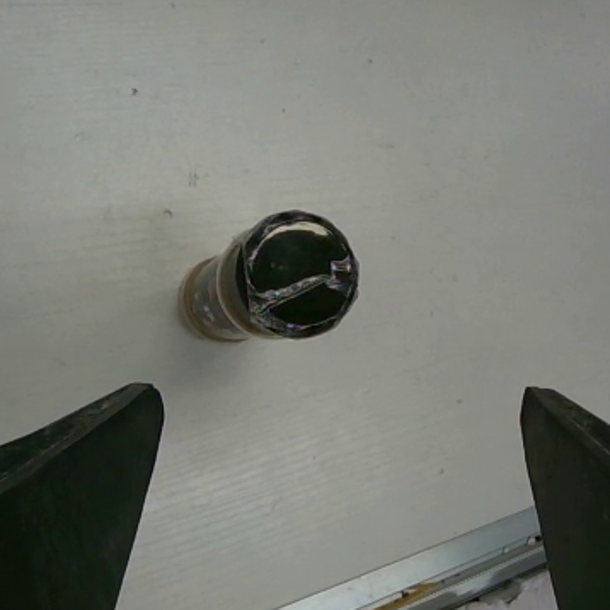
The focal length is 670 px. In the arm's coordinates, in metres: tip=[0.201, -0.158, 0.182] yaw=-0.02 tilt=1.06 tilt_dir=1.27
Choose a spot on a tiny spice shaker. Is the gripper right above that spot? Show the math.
Tiny spice shaker: at (285, 276)
Going straight down, the gripper lands at: (184, 398)
Offset right in the picture ≈ 0.008 m
Offset up in the picture ≈ 0.038 m
Picture right, in the arm's axes = (cos(yaw), sin(yaw)) = (cos(-0.02), sin(-0.02)) = (1.000, -0.020)
Picture up, in the arm's axes = (-sin(yaw), cos(yaw)) = (0.020, 1.000)
Move = offset right × picture right + offset up × picture up = 0.008 × (1.000, -0.020) + 0.038 × (0.020, 1.000) = (0.009, 0.038) m
Goal = tip + move = (0.201, -0.158) + (0.009, 0.038) = (0.210, -0.120) m
Length of the move = √(0.009² + 0.038²) = 0.039 m
Lined up (within 0.02 m)? 0.039 ≥ 0.02, so no
